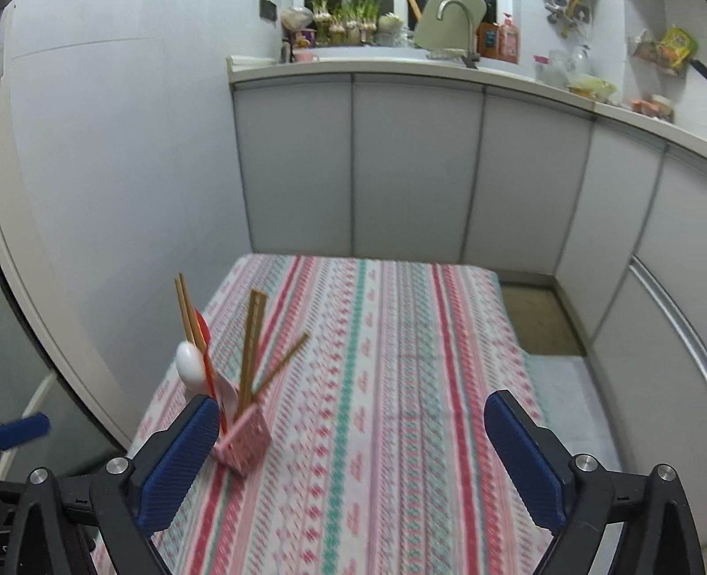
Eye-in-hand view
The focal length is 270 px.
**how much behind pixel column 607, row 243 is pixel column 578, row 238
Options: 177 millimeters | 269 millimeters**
177 millimeters

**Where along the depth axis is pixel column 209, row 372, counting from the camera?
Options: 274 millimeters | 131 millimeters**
274 millimeters

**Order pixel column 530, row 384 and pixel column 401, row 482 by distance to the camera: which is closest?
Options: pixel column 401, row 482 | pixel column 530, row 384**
pixel column 401, row 482

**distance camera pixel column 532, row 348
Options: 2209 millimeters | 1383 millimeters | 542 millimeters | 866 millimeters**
866 millimeters

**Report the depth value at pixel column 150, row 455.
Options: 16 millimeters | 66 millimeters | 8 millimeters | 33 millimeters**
66 millimeters

